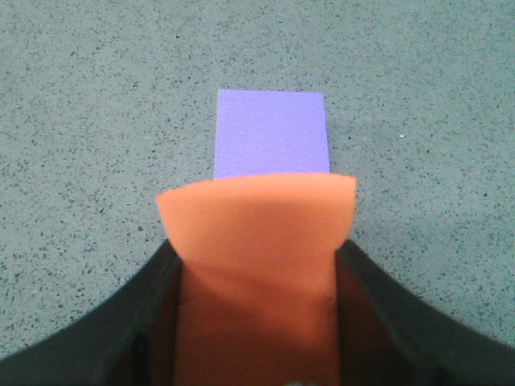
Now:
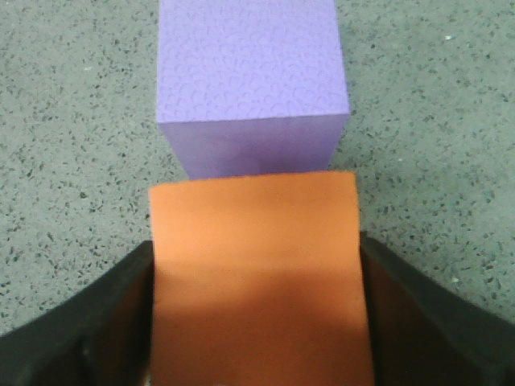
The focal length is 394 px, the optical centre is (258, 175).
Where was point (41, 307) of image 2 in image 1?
hidden
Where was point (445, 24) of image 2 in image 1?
[400, 126]
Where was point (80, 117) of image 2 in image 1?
[140, 172]
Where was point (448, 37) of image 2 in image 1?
[401, 136]
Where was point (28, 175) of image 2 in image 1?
[100, 212]
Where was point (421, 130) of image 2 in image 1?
[379, 199]
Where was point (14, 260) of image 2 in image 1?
[89, 272]
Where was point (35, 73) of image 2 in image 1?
[108, 138]
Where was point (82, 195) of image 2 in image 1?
[140, 229]
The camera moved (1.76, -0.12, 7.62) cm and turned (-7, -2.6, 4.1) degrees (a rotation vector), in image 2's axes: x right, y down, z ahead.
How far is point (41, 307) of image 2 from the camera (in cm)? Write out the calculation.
Match in image 1: hidden, so can't triangulate
Estimated depth ≈ 16.2 cm
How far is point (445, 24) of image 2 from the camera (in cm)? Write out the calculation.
Match in image 1: (400, 126)
Lens distortion: small
With the camera's turn undone = (400, 126) rotated by (7, 2.6, -4.1) degrees = (419, 64)
Disparity in y = 64 − 24 = 40 px
Pixels from centre = 64 − 175 = -111 px
Depth = (focal length × move down − pixels from centre × move ahead) / disparity = (394 × (-0.12) − (-111) × 7.62) / 40 = (-47.28 − (-845.82)) / 40 = 798.54 / 40 = 20.0 cm
